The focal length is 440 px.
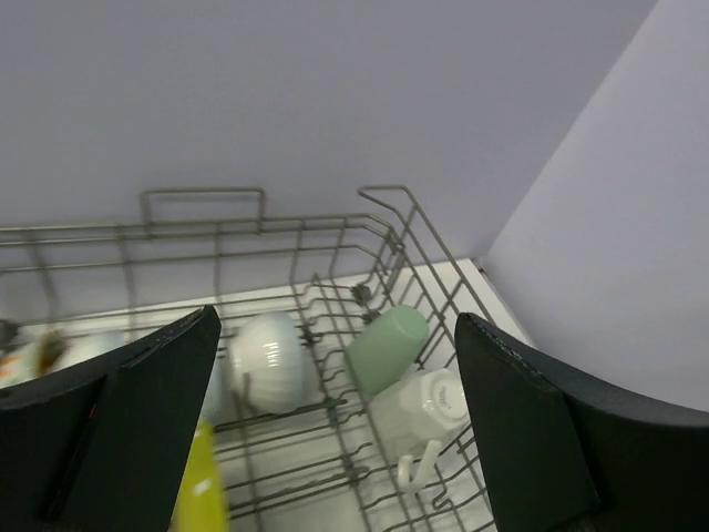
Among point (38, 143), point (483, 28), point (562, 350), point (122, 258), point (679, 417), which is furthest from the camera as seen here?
point (562, 350)

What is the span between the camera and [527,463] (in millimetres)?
89

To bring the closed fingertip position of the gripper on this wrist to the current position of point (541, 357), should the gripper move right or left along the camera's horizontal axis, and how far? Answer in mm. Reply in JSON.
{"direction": "right", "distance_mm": 50}

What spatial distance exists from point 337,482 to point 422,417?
140 mm

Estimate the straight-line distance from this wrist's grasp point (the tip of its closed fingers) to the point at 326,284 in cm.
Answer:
54.2

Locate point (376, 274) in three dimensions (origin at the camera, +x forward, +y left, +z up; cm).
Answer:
(72.0, -3.8, -0.9)

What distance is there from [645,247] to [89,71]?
0.682 meters

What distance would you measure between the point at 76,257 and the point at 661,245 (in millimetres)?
736

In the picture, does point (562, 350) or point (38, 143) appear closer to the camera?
point (38, 143)

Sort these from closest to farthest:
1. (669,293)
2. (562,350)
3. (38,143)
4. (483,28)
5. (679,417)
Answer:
(679,417) → (38,143) → (483,28) → (669,293) → (562,350)

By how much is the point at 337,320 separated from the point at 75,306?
0.345 metres

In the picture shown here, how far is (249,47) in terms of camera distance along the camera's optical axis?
1.294ft

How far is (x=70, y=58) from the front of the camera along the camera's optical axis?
1.142ft

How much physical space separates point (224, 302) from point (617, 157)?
596mm

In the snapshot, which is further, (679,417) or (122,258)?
(122,258)

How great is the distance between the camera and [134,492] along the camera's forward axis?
0.313 ft

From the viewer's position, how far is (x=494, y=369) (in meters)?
0.110

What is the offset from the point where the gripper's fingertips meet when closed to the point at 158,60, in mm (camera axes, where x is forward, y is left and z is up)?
(224, 163, 199)

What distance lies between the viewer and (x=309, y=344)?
23.13 inches

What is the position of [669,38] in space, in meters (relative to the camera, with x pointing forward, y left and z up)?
(0.536, -0.395, 0.288)

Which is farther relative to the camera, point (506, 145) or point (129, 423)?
point (506, 145)

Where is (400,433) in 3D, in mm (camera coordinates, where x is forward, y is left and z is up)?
(448, -49, -171)

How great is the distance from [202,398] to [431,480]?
44.6cm

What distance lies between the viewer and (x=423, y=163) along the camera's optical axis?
0.598 m

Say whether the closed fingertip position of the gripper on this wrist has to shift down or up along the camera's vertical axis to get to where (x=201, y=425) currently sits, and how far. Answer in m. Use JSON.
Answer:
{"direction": "down", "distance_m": 0.094}

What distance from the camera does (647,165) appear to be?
1.894ft

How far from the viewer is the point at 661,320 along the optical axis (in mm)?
585
